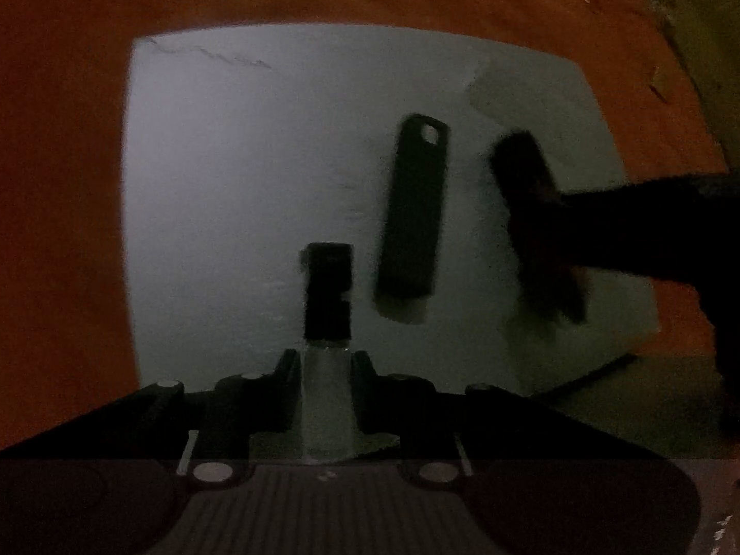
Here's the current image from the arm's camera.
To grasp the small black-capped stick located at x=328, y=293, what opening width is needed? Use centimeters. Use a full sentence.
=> The small black-capped stick located at x=328, y=293 has a width of 2.0 cm.
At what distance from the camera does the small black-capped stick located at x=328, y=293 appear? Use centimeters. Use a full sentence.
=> The range from the camera to the small black-capped stick located at x=328, y=293 is 18.0 cm.
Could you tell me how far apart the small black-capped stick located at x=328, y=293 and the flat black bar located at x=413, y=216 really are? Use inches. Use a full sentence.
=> A string stretched from the small black-capped stick located at x=328, y=293 to the flat black bar located at x=413, y=216 would measure 2.3 in.
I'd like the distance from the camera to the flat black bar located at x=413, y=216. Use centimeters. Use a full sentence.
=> In this image, the depth of the flat black bar located at x=413, y=216 is roughly 19.0 cm.
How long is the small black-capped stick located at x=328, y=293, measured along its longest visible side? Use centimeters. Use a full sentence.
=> The actual length of the small black-capped stick located at x=328, y=293 is close to 4.7 cm.
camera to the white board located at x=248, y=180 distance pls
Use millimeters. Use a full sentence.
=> The white board located at x=248, y=180 lies at roughly 194 mm from the camera.
